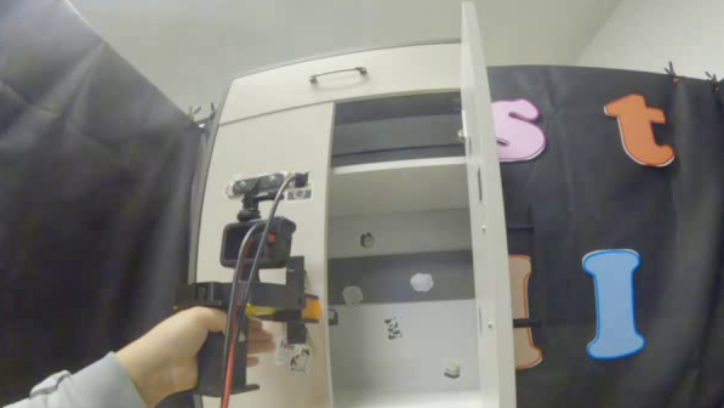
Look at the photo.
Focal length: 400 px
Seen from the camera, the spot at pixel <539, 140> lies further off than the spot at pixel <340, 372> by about 0.204 metres.
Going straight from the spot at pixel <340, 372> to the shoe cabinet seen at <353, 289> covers 0.213 metres.
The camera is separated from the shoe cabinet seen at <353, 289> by 0.863 metres.
